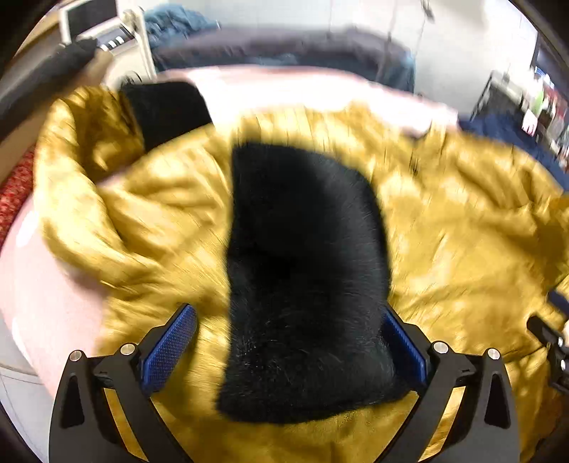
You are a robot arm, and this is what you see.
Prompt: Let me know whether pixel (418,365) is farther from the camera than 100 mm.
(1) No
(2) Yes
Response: (1)

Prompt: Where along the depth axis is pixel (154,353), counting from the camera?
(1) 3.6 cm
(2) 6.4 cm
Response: (2)

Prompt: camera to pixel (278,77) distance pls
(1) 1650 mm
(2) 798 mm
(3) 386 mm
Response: (3)

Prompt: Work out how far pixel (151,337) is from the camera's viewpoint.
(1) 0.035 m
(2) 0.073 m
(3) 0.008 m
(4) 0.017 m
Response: (2)

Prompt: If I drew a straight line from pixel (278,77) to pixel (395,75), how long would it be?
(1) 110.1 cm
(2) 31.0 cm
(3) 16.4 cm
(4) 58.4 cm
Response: (4)

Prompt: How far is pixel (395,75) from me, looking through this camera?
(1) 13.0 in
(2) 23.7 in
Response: (2)

